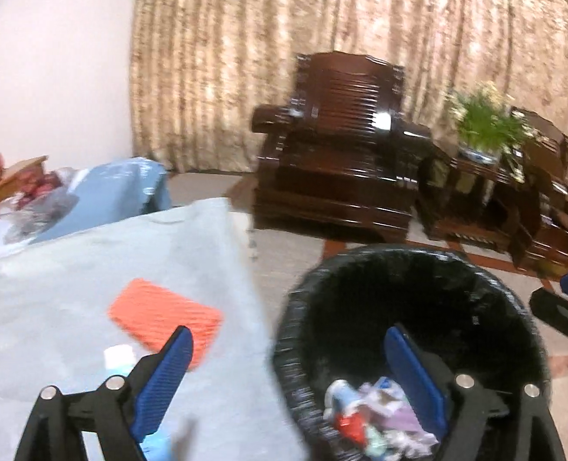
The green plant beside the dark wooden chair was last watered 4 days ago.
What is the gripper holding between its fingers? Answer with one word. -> Nothing
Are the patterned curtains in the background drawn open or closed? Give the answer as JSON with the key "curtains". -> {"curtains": "closed"}
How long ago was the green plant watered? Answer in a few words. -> 4 days ago
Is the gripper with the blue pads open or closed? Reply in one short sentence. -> The gripper is open.
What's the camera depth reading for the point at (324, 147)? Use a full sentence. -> The range from the camera to the point at (324, 147) is 1570 mm.
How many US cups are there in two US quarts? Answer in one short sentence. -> There are eight US cups in two US quarts.
